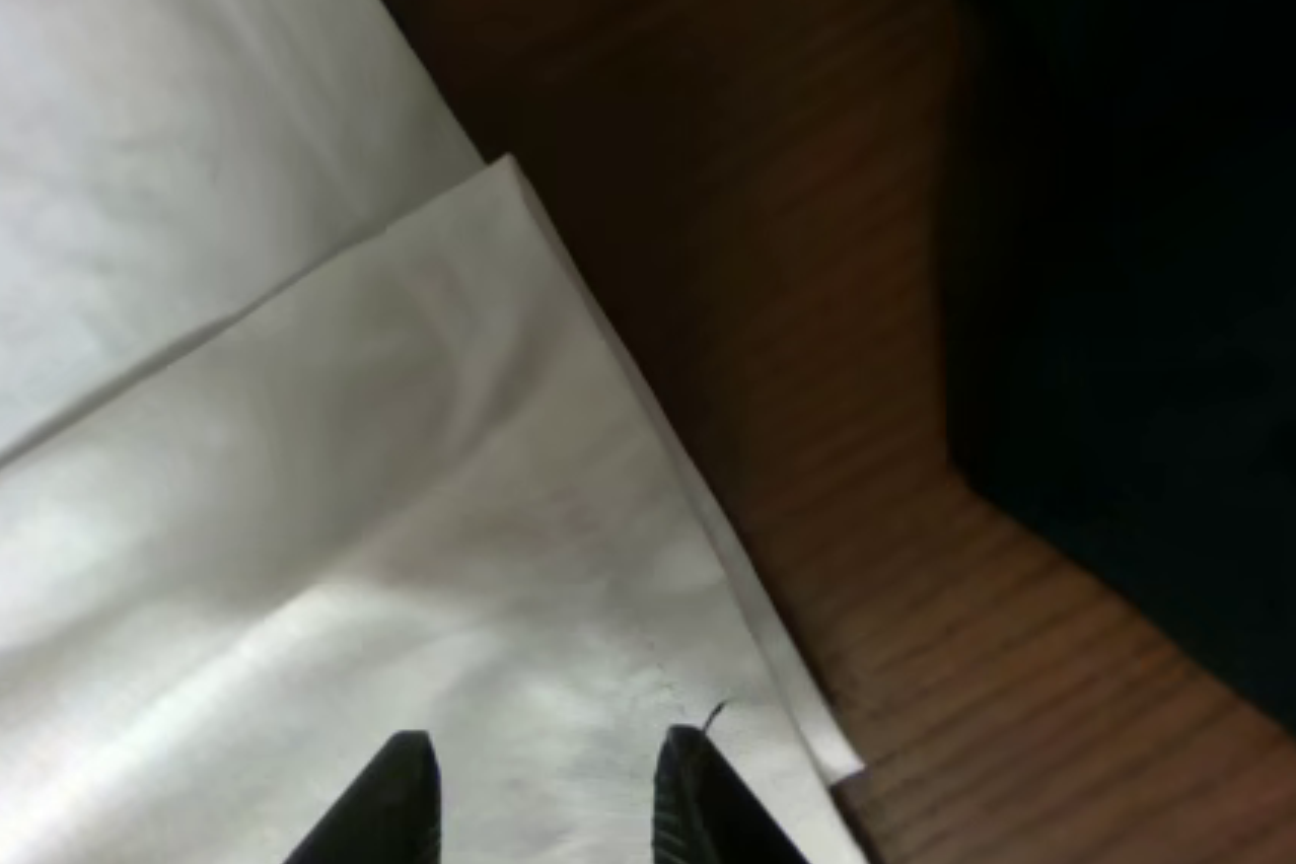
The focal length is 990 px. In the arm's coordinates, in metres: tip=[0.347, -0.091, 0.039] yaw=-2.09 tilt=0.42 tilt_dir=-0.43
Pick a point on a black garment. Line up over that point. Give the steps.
Black garment: pixel (1236, 269)
Spot straight below the gripper: (560, 681)
Offset right in the picture: about 0.075 m
Offset up in the picture: about 0.056 m
Picture right, in the arm's axes = (cos(yaw), sin(yaw)) = (cos(-2.09), sin(-2.09)) = (-0.496, -0.868)
Picture up, in the arm's axes = (-sin(yaw), cos(yaw)) = (0.868, -0.496)
Move = offset right * picture right + offset up * picture up = 0.075 * (-0.496, -0.868) + 0.056 * (0.868, -0.496) = (0.011, -0.093) m
New position = tip + move = (0.347, -0.091) + (0.011, -0.093) = (0.358, -0.184) m
Distance to move = sqrt(0.011^2 + (-0.093)^2) = 0.094 m
Lined up before moving (within 0.02 m)? 0.094 >= 0.02, so no
